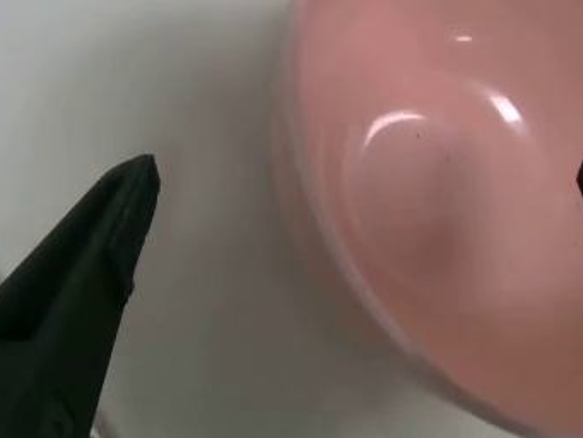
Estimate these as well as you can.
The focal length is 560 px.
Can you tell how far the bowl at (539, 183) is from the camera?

0.204 m

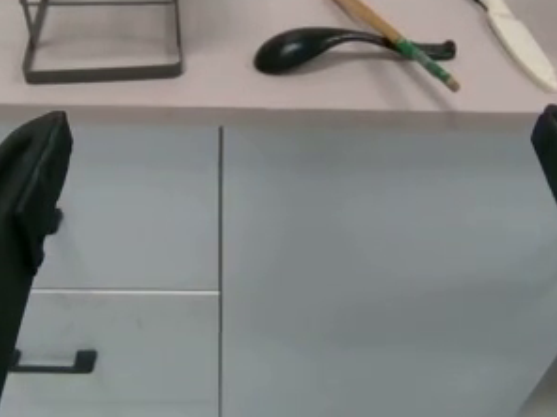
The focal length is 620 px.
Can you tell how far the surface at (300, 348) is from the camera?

0.684 m

